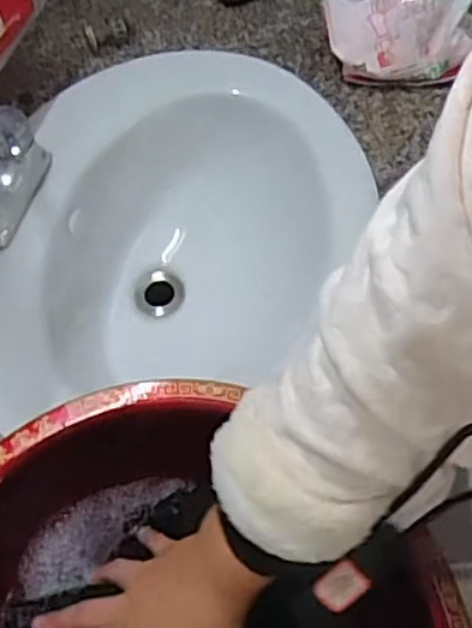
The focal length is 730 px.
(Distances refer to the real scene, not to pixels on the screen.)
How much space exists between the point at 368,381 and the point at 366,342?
18mm

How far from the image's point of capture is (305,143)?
904mm

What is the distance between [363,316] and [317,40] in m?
0.67

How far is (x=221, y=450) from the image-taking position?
42.2 centimetres

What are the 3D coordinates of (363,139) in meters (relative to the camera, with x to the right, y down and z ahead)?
(0.145, -0.198, 0.815)

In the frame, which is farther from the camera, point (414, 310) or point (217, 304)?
point (217, 304)

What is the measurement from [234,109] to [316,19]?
179 millimetres

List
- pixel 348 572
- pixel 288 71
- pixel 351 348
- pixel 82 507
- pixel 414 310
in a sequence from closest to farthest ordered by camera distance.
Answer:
pixel 414 310, pixel 351 348, pixel 348 572, pixel 82 507, pixel 288 71

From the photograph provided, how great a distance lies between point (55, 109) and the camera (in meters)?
0.81

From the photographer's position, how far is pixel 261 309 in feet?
2.98

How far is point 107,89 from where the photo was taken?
84.8cm

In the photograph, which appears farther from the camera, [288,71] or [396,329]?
[288,71]

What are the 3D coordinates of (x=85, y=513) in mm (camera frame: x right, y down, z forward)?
(-121, 160, 597)

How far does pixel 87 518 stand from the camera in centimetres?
59.7

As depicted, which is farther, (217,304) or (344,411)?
(217,304)

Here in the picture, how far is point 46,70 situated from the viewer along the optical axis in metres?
0.88

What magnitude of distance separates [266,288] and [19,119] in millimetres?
360

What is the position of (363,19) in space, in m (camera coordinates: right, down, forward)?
(0.143, -0.329, 0.793)

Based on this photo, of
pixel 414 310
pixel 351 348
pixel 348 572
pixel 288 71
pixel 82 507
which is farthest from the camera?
pixel 288 71

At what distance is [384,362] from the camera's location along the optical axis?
31.6 cm

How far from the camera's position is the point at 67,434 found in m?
0.55

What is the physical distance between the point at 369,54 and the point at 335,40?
0.04m

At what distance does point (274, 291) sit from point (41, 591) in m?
0.46
